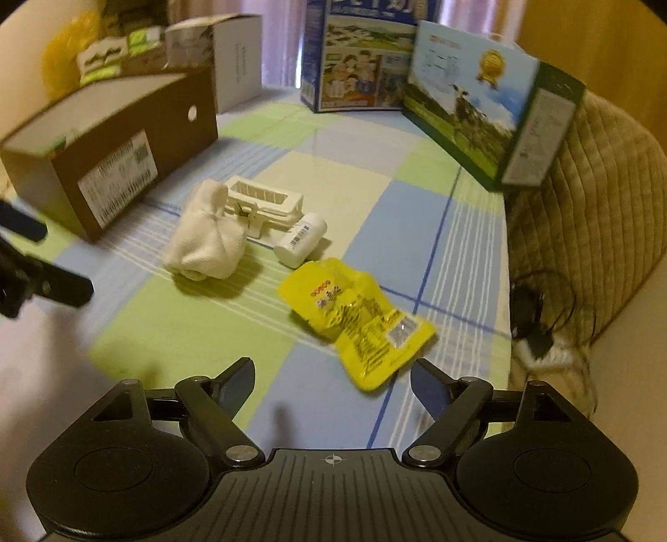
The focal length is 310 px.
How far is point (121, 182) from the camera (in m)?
0.273
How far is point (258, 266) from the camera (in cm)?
26.8
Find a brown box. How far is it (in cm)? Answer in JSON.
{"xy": [86, 155], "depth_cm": 21.3}
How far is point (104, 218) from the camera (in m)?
0.270
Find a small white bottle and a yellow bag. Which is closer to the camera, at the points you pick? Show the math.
Small white bottle: at (299, 242), depth ~ 25.6 cm
Yellow bag: at (341, 302), depth ~ 22.9 cm
Comparison: 22.9 < 25.6
Answer: yellow bag
